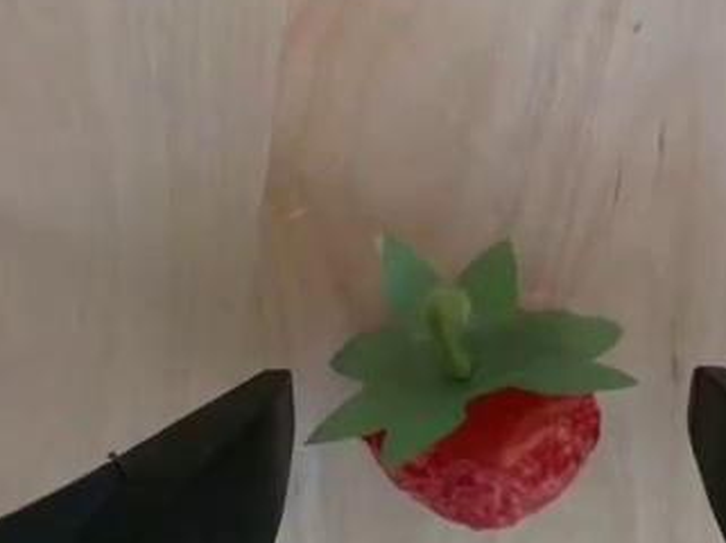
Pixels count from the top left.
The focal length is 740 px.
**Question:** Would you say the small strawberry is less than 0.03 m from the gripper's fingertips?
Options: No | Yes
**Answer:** Yes

